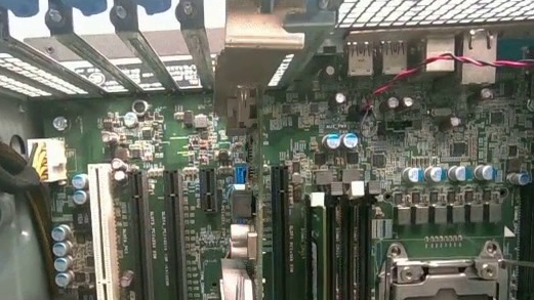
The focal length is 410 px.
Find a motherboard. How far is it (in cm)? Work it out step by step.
Position in the image: (382, 197)
Edges: (53, 208), (517, 246)
Size in the image = √((517 - 53)² + (246 - 208)²) = 466 px
Physical size ≈ 27.5 cm
Distance from the camera = focal length · physical size / size in the image = 410 · 27.5 / 466 = 24.2 cm
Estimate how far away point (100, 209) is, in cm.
22.8
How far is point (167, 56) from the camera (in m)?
0.161
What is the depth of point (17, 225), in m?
0.219
